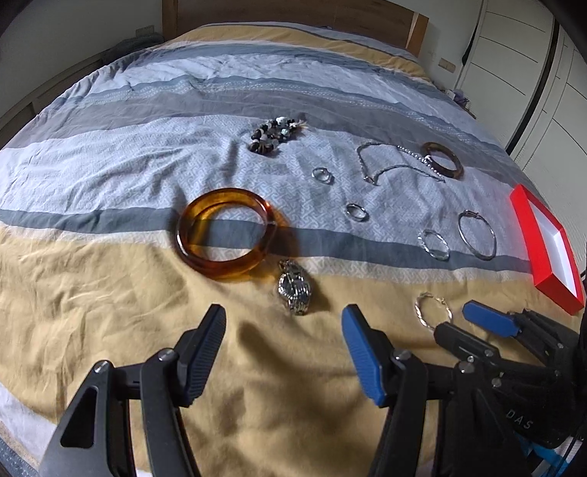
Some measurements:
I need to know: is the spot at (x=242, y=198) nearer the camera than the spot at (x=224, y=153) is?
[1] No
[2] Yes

[2] Yes

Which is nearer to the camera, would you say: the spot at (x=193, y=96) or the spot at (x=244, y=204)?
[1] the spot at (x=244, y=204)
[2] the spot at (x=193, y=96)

[1] the spot at (x=244, y=204)

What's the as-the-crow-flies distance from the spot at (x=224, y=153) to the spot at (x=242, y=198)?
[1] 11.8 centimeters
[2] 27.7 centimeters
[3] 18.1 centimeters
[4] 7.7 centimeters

[4] 7.7 centimeters

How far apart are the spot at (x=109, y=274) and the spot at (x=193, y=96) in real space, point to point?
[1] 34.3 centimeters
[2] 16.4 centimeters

[1] 34.3 centimeters

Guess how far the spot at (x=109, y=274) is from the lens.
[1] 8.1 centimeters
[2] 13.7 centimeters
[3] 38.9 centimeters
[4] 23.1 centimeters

[2] 13.7 centimeters

